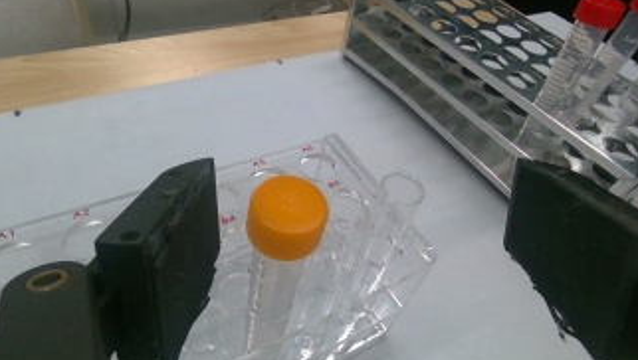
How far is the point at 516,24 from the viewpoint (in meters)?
0.327

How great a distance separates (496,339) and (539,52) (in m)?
0.200

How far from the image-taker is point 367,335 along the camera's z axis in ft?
0.703

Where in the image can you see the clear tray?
(18,248)

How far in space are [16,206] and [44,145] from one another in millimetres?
50

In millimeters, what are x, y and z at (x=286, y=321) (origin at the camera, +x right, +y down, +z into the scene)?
(-11, 47, 144)

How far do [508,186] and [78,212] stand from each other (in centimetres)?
25.3

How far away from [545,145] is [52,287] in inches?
10.86

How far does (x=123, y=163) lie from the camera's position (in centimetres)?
27.1

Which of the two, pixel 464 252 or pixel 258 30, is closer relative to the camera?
pixel 464 252

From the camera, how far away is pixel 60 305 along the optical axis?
56 millimetres

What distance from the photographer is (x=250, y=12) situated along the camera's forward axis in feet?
6.228

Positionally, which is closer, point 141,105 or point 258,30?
point 141,105

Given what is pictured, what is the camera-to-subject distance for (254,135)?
1.007 ft

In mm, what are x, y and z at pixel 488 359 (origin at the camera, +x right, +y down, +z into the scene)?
(87, 92, 219)

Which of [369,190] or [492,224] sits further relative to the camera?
[492,224]

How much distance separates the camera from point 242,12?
188.8 cm

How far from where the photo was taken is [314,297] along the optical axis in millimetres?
153
